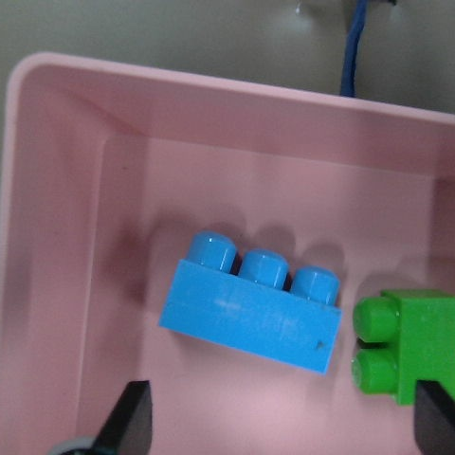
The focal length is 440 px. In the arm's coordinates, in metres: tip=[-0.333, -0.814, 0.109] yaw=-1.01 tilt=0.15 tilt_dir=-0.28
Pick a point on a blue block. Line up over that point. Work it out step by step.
Blue block: pixel (243, 312)
Spot straight below the gripper: (260, 332)
Offset right in the picture ≈ -0.010 m
Offset up in the picture ≈ 0.011 m
Picture right, in the arm's axes = (cos(yaw), sin(yaw)) = (cos(-1.01), sin(-1.01)) = (0.532, -0.847)
Picture up, in the arm's axes = (-sin(yaw), cos(yaw)) = (0.847, 0.532)
Move = offset right · picture right + offset up · picture up = -0.010 · (0.532, -0.847) + 0.011 · (0.847, 0.532) = (0.004, 0.014) m
Target = tip + move = (-0.333, -0.814) + (0.004, 0.014) = (-0.329, -0.800) m
Distance to move = √(0.004² + 0.014²) = 0.015 m
Lined up already (within 0.02 m)? 0.015 < 0.02, so yes
